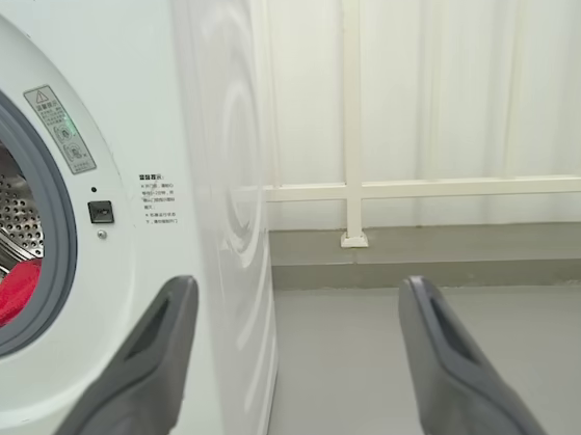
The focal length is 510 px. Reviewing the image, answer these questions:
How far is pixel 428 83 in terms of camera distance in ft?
4.05

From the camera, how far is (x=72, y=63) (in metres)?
0.41

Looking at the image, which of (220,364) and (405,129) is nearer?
(220,364)

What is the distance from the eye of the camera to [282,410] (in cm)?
86.1

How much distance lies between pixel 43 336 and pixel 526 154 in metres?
1.17

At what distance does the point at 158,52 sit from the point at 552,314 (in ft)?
3.35

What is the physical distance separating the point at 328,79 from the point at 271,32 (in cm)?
17.5

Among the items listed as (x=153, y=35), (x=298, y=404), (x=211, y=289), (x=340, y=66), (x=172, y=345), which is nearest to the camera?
(x=172, y=345)

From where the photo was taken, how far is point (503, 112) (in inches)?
49.06

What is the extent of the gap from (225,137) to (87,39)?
17.6 cm

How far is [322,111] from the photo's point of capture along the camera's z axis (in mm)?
1246

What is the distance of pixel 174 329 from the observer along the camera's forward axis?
87 mm

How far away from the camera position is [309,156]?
1288 millimetres

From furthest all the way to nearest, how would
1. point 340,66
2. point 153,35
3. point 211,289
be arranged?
point 340,66 > point 211,289 > point 153,35

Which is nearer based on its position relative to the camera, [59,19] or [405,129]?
[59,19]

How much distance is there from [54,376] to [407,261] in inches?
34.99

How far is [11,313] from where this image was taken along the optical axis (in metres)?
0.56

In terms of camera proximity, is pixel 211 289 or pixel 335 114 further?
pixel 335 114

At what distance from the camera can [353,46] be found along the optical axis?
3.705 feet

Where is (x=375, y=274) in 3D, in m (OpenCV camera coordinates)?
(0.206, 0.137, 1.235)

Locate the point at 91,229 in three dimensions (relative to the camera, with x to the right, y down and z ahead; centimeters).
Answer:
(-18.7, 1.2, 47.4)

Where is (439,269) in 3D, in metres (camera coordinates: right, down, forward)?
(0.354, 0.123, 1.215)

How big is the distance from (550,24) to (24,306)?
122.1cm
